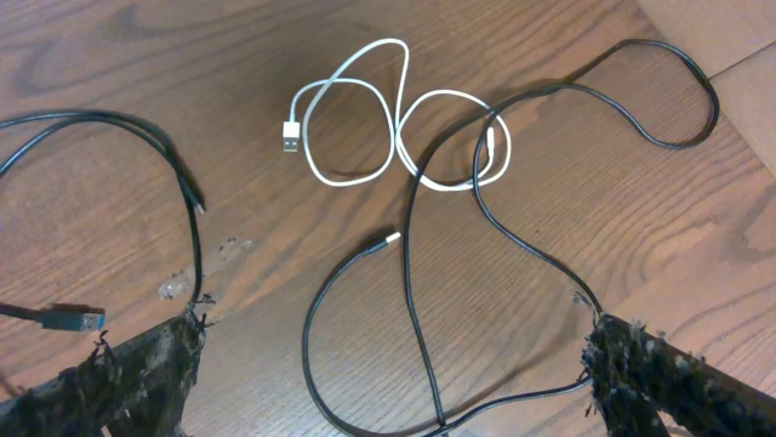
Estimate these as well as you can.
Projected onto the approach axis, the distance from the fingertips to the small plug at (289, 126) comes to 27.2 cm.
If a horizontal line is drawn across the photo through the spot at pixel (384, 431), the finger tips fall above it.
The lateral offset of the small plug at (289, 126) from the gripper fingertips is 8.5 cm to the left.
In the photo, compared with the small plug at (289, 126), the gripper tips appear lower.
